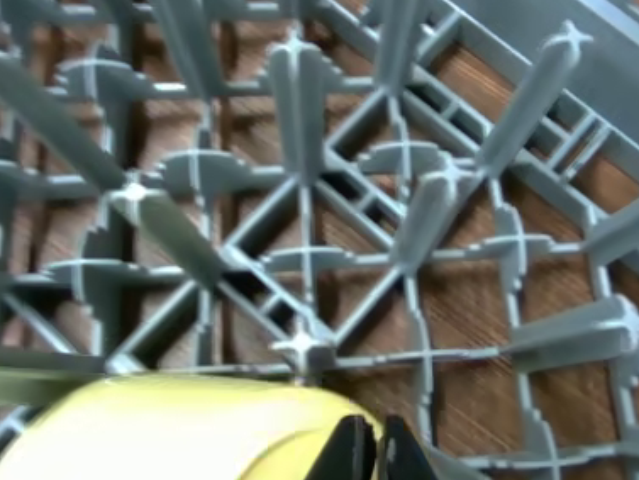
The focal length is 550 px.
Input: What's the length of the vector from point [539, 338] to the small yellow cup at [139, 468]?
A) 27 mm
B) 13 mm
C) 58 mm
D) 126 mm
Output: D
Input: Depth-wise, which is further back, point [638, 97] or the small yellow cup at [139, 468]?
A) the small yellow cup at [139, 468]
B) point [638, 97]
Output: B
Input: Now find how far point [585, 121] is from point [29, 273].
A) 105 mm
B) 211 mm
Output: B
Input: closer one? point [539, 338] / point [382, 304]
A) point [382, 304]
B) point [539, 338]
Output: B
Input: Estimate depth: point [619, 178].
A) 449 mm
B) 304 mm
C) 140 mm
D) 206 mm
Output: D
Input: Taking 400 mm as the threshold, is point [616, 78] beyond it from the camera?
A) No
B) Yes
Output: A
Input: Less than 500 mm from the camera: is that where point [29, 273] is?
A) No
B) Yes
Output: B
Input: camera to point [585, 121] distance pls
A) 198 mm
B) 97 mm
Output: A
